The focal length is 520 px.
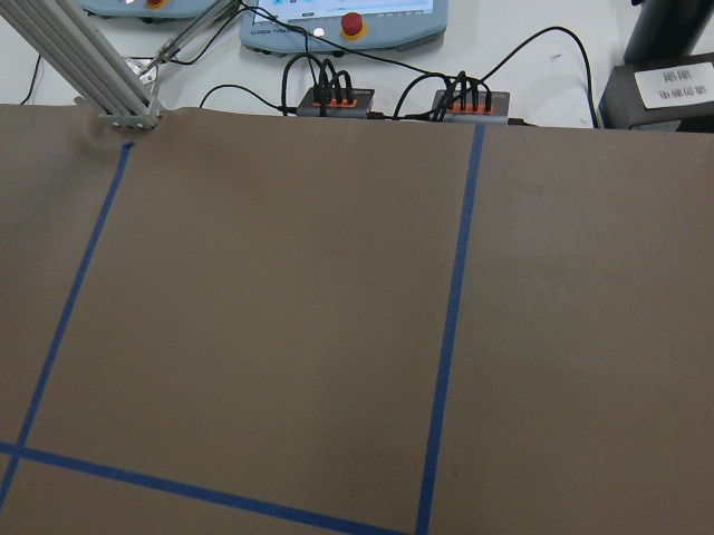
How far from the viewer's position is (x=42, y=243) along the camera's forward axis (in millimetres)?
583

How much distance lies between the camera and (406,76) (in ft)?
2.294

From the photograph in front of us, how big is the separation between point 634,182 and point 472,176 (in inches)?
5.84

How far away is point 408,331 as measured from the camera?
471 millimetres

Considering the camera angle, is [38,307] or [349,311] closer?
[349,311]

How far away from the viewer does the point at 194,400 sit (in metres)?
0.485

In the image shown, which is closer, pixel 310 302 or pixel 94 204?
pixel 310 302

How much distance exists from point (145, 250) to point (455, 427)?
0.366 m

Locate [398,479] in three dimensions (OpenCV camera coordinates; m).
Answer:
(0.034, 0.178, 0.428)

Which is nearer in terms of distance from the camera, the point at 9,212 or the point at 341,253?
the point at 341,253

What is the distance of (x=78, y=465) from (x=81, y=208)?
0.918ft

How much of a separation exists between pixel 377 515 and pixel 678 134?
1.460 feet

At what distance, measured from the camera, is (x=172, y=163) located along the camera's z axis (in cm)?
58.9

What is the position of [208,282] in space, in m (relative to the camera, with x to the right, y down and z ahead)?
(-0.153, 0.017, 0.527)

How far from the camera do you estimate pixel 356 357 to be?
1.547ft

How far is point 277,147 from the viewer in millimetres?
571

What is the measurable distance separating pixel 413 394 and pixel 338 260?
0.485 feet

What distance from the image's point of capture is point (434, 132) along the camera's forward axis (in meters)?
0.541

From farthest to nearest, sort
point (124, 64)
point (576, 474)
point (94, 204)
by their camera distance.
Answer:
1. point (94, 204)
2. point (124, 64)
3. point (576, 474)

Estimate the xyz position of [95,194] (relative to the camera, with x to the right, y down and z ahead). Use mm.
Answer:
(-303, -82, 594)

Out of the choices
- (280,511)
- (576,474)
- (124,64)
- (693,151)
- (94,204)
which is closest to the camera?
(576,474)

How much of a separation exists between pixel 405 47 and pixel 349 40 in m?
0.078

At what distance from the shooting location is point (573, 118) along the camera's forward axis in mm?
633
